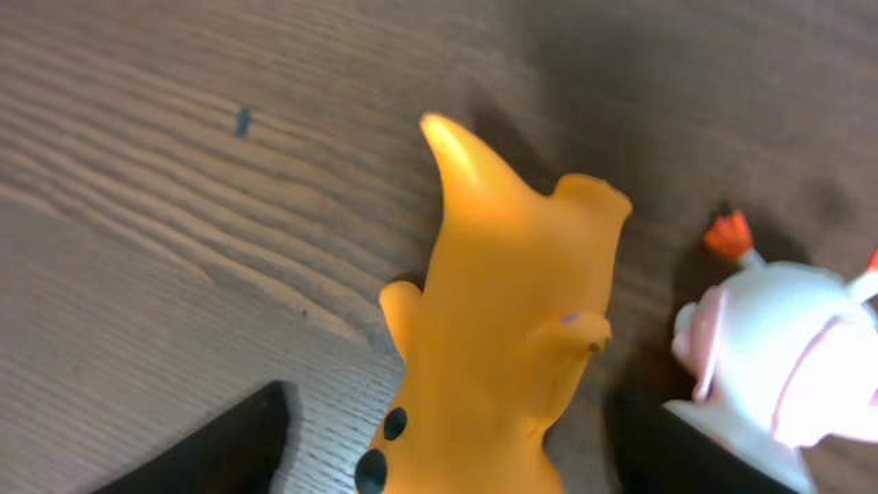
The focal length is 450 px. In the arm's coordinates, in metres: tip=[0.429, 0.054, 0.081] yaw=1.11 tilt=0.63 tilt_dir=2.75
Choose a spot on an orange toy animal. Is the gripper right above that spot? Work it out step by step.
Orange toy animal: at (501, 330)
Going straight down, the gripper lands at: (444, 385)
Error right in the image ≈ 0.016 m
Error up in the image ≈ 0.016 m
Image right, in the arm's axes = (cos(yaw), sin(yaw)) = (cos(1.11), sin(1.11)) = (0.445, 0.896)
Image up, in the arm's axes = (-sin(yaw), cos(yaw)) = (-0.896, 0.445)
Move = error right × image right + error up × image up = 0.016 × (0.445, 0.896) + 0.016 × (-0.896, 0.445) = (-0.007, 0.021) m
Target = tip + move = (0.429, 0.054) + (-0.007, 0.021) = (0.422, 0.075) m
Length of the move = √((-0.007)² + 0.021²) = 0.022 m
Lined up (within 0.02 m)? 0.022 ≥ 0.02, so no
